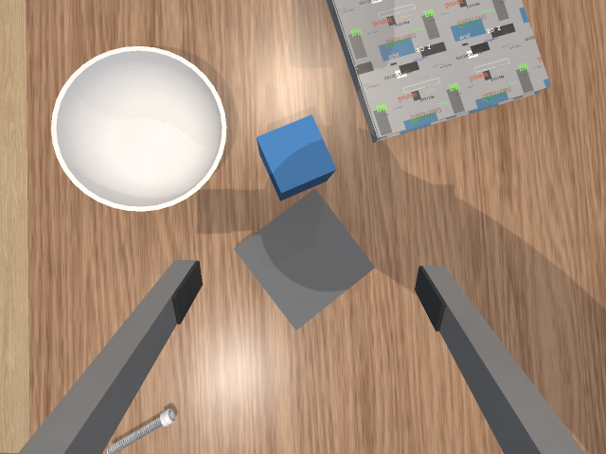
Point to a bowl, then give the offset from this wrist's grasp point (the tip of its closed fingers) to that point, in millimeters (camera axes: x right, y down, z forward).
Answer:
[138, 129], offset (-120, -94, 64)

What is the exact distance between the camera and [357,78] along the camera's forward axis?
0.23m

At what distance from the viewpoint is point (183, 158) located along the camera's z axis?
0.725ft

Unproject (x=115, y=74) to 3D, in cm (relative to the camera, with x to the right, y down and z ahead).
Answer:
(-12.6, -10.3, 20.7)

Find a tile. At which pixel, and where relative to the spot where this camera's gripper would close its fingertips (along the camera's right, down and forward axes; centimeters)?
(305, 258), offset (-0.1, -0.1, 6.7)

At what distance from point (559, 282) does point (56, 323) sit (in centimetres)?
37.7

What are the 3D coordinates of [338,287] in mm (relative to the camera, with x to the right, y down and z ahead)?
(26, 44, 223)

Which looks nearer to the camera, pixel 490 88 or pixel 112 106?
pixel 112 106

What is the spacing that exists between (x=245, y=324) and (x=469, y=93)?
24.2cm

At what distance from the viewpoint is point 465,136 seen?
9.65 inches

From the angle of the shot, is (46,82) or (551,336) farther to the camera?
(551,336)

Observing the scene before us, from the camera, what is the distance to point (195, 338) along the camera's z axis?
22.0 centimetres

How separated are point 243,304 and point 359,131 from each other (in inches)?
6.17

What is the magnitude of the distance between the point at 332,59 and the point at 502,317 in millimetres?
241

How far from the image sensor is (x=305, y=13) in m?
0.24

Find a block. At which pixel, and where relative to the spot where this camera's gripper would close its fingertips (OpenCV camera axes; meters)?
(295,157), offset (-0.007, -0.068, 0.038)

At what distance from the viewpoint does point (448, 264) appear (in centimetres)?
23.9

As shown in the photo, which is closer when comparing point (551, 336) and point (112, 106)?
point (112, 106)

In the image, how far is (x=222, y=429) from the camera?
218 mm

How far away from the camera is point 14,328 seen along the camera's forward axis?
0.78m

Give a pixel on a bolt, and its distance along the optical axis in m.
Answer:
(143, 431), 0.207 m
